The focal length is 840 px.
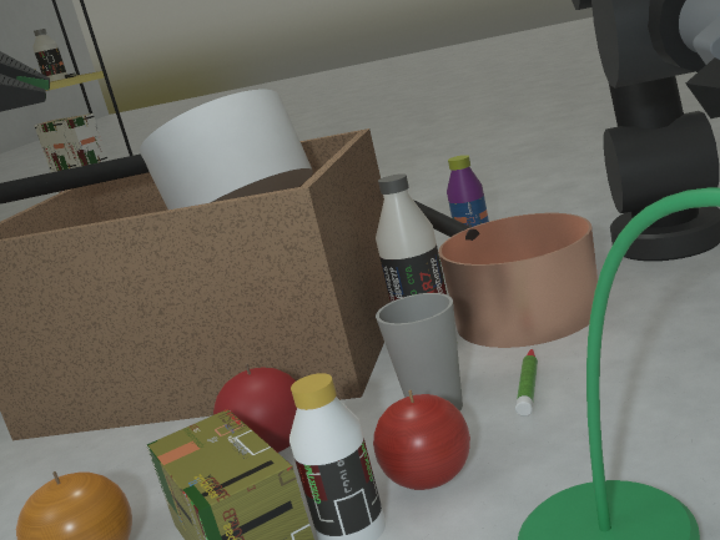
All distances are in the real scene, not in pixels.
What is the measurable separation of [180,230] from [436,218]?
1.115 feet

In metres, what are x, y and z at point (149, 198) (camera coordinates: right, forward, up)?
(-0.278, 1.145, 0.094)

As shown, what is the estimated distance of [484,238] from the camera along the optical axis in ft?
3.287

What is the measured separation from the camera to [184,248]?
2.738 ft

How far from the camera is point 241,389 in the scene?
75.5cm

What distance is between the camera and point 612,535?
0.533 metres

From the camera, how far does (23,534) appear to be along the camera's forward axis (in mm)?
641

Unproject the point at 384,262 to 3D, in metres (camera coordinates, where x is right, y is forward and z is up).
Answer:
(0.026, 0.883, 0.008)

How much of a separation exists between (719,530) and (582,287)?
36.7cm

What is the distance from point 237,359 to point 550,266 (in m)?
0.331

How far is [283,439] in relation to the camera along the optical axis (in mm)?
756

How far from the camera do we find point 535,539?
54.8 cm

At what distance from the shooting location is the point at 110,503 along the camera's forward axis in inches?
25.79

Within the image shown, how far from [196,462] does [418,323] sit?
8.51 inches

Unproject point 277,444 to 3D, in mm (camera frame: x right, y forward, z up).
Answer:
(-73, 756, -155)

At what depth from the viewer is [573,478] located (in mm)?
633
